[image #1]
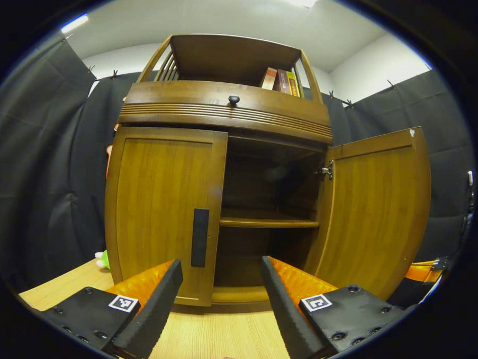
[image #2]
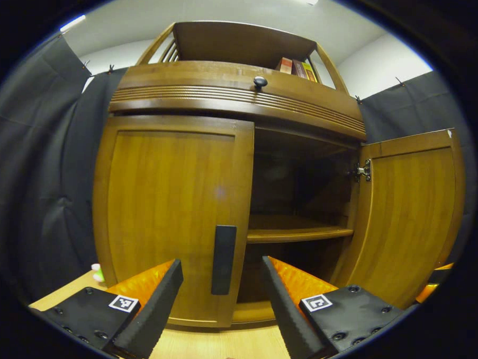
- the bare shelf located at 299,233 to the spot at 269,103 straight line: 287 millimetres
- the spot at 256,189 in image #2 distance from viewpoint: 634 millimetres
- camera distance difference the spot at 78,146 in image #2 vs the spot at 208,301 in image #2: 341 millimetres
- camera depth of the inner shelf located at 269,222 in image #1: 377 millimetres
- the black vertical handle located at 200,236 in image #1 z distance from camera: 307 millimetres
